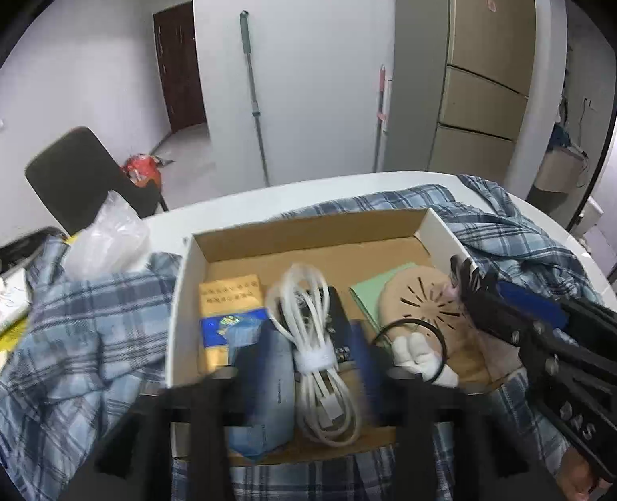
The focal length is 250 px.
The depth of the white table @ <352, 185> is 355 mm.
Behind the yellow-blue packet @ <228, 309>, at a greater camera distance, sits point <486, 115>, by 530 mm.
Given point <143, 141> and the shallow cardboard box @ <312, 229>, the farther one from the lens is point <143, 141>.
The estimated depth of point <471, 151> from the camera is 834 mm.
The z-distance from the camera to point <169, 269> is 212 mm.
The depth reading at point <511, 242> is 220 mm.
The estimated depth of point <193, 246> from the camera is 202 mm.
